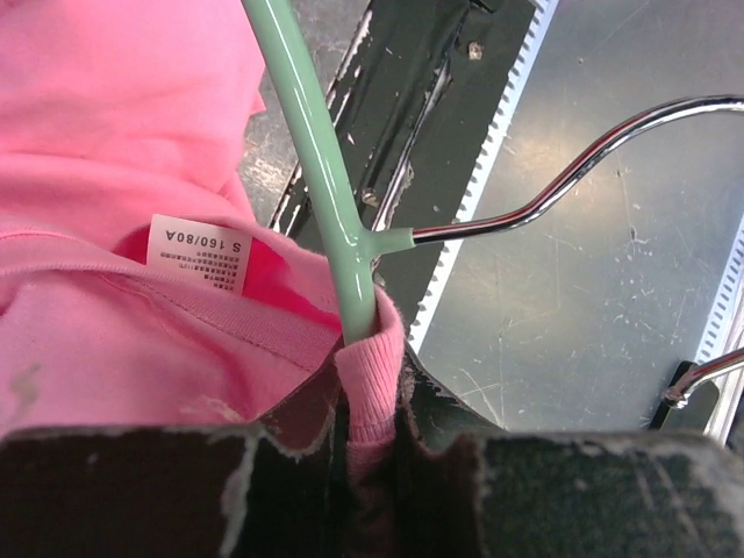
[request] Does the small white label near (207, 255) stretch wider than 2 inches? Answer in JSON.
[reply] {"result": false}
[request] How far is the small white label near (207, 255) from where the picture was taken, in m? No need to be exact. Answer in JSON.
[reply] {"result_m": 0.18}
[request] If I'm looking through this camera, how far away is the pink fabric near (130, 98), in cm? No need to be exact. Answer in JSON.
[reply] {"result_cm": 18}
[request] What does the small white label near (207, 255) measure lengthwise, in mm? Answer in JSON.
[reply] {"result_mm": 40}
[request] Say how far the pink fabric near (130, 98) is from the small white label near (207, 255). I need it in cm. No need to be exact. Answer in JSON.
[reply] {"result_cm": 7}
